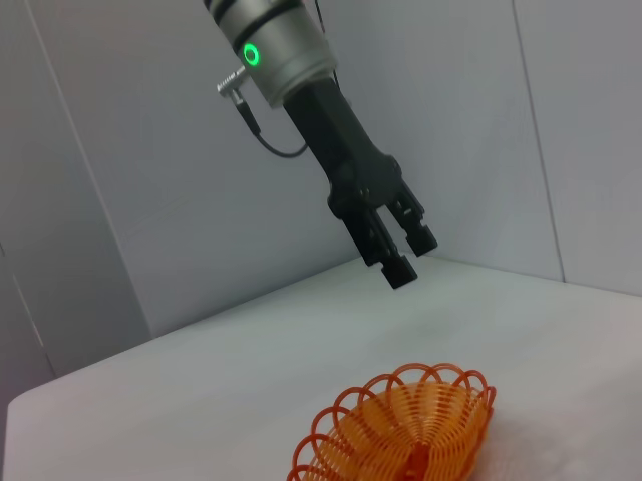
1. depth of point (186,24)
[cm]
about 90.2 centimetres
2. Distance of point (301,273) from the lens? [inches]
about 40.2 inches
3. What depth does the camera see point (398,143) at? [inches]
about 35.8 inches
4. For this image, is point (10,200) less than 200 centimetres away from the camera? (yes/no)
yes
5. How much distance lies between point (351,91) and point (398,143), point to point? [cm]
about 13.8 centimetres
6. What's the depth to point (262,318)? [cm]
about 87.0 centimetres
